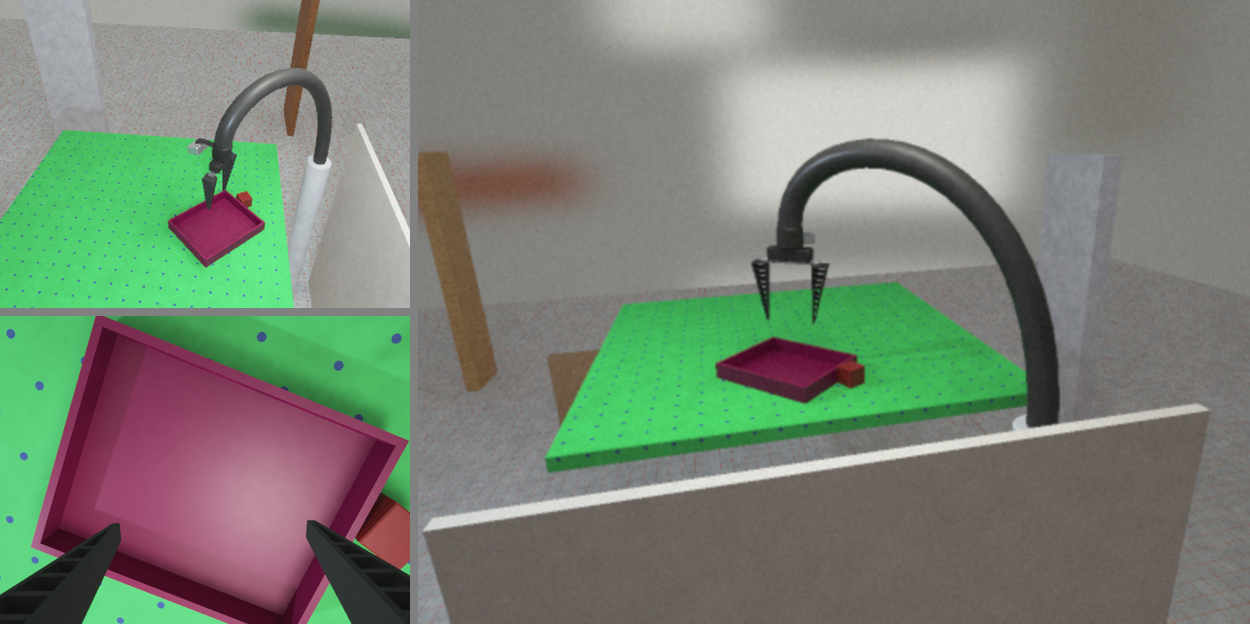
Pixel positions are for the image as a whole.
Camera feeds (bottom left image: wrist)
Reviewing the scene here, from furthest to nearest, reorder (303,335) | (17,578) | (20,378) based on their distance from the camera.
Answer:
(17,578) > (20,378) > (303,335)

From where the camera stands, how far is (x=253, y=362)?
24.9 cm

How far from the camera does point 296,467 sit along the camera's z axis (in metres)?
0.262

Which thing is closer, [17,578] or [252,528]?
[252,528]

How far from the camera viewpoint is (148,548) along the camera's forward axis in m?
0.287

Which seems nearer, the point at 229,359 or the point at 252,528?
the point at 229,359

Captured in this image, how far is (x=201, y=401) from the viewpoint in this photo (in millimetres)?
255

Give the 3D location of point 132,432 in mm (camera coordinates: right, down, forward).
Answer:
(-59, -31, 264)

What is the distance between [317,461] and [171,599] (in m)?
0.163

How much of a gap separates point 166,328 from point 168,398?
0.053 meters

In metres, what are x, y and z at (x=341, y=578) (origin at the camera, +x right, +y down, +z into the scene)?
(0.050, 0.039, 0.116)

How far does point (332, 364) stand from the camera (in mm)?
246

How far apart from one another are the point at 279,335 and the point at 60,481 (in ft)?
0.664

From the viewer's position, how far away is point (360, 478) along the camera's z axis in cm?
25.4

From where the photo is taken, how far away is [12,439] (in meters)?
0.275

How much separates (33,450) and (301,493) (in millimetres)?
231

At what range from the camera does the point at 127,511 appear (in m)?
0.280

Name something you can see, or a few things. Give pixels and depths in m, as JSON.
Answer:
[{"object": "tray", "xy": [207, 479], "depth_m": 0.269}, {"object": "block", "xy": [389, 532], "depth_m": 0.232}]
